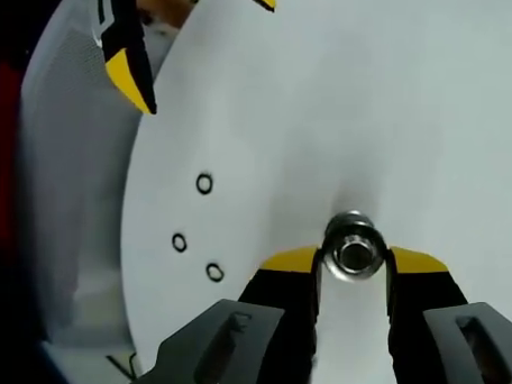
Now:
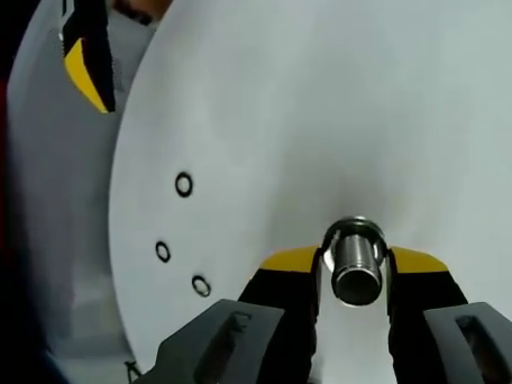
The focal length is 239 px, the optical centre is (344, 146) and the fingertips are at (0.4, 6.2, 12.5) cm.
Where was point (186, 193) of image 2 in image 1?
[206, 191]
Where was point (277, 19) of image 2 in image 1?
[289, 41]
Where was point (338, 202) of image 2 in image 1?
[339, 202]
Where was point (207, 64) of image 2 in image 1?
[225, 77]
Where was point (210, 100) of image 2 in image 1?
[227, 109]
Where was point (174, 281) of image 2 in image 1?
[188, 270]
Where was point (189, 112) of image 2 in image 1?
[208, 119]
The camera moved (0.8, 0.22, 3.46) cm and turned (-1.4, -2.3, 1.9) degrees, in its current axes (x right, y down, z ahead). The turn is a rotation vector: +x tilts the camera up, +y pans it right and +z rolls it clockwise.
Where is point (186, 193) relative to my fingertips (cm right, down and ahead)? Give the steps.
In image 1: (206, 191)
Lens distortion: too large to triangulate
Depth by eye ≈ 14.6 cm
Right of the camera ≈ -11.6 cm
Down from the camera ≈ 3.5 cm
From the fingertips = (right, down, depth) − fingertips = (-11.6, 3.5, 14.6) − (0.4, 6.2, 12.5) = (-12.0, -2.7, 2.1) cm
Would closing now pinch that exact spot? no
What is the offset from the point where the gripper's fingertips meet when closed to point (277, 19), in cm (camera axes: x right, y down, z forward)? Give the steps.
In image 1: (289, 41)
Lens distortion: too large to triangulate
Depth by eye ≈ 16.3 cm
Right of the camera ≈ -5.2 cm
Down from the camera ≈ -9.9 cm
From the fingertips = (right, down, depth) − fingertips = (-5.2, -9.9, 16.3) − (0.4, 6.2, 12.5) = (-5.6, -16.1, 3.8) cm
Would closing now pinch that exact spot? no
